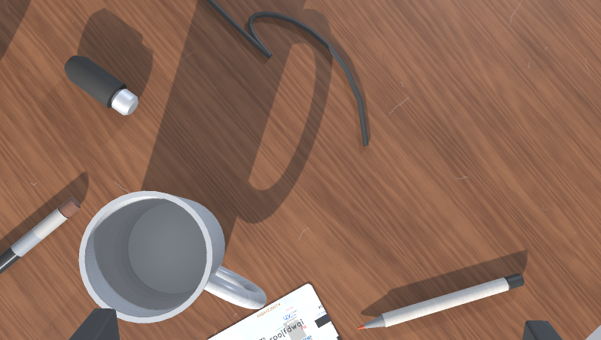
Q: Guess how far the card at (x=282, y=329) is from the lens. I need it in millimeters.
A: ~379 mm
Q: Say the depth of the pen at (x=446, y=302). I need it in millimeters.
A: ~380 mm
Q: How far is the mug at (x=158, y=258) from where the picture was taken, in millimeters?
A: ~374 mm
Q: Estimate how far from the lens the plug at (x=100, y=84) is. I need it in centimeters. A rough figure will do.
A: ~37 cm
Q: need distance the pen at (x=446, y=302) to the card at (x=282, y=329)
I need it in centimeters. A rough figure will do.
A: ~12 cm
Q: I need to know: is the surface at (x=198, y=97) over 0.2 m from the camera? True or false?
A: true
